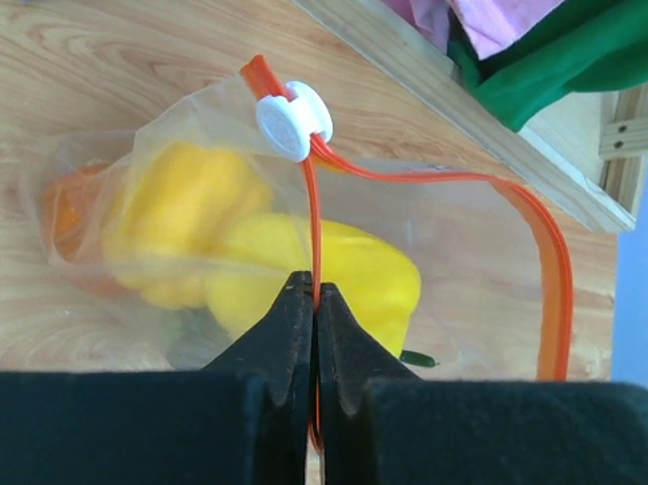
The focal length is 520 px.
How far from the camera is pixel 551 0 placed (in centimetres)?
23.4

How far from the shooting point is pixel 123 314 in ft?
1.118

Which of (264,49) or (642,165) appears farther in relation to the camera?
(642,165)

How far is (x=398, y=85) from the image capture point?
1.591 ft

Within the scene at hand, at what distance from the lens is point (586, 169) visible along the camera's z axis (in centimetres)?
64.9

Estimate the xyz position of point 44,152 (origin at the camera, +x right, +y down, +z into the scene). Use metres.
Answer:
(-0.177, -0.057, 0.322)

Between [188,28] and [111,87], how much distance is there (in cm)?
7.4

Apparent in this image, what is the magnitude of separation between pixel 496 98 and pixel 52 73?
31.5 centimetres

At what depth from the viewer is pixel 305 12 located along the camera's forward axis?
16.81 inches

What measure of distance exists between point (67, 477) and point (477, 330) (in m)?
0.548

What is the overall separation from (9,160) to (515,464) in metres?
0.352

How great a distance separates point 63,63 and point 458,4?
246 mm

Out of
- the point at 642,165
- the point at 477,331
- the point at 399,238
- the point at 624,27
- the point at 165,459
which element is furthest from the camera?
the point at 642,165

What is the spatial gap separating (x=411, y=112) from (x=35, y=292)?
1.155 feet

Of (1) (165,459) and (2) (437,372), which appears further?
(2) (437,372)

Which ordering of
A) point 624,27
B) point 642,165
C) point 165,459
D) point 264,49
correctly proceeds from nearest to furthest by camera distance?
point 165,459
point 624,27
point 264,49
point 642,165

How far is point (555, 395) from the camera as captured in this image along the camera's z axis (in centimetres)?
3.5

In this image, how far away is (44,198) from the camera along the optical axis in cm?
32.1

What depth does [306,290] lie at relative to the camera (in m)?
0.134

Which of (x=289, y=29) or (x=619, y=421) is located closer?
(x=619, y=421)

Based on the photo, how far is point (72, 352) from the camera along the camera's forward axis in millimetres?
332

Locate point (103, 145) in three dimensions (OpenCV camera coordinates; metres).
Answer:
(-0.147, -0.065, 0.341)

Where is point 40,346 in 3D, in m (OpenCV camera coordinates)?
(-0.177, 0.065, 0.322)
